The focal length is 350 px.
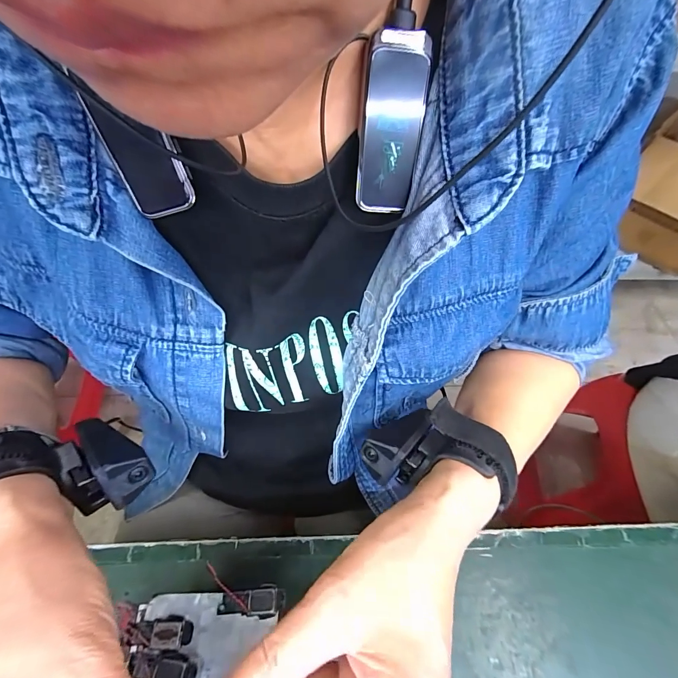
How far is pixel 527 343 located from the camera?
28.0 cm

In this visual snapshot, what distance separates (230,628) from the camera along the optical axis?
21.3cm

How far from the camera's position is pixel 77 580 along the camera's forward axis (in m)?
0.151

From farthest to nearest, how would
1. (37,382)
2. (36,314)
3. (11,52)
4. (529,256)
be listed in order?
(37,382) → (36,314) → (529,256) → (11,52)

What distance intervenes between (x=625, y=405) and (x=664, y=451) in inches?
4.64

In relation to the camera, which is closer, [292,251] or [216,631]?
[292,251]

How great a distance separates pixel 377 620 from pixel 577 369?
0.790ft

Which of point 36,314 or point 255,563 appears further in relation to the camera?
point 255,563

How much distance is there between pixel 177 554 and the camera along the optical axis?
0.267 metres

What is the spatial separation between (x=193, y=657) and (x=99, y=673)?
0.306 ft

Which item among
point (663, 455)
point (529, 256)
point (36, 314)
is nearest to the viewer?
point (529, 256)

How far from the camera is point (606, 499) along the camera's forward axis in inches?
24.07

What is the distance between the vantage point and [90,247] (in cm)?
17.0

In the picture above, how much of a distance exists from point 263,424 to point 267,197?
192mm

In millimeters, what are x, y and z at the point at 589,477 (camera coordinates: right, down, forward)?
(460, 254, 649)

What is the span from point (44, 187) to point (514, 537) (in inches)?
14.51

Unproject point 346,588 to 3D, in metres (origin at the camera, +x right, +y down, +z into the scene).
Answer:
(0.003, 0.107, 0.152)

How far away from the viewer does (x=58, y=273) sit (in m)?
0.175

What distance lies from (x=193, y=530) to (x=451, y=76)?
1.594 feet

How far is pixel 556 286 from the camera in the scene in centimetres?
24.8

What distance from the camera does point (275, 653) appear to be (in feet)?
0.465

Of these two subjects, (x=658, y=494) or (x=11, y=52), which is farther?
(x=658, y=494)

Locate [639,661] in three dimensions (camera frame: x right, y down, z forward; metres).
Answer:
(0.206, 0.221, 0.242)
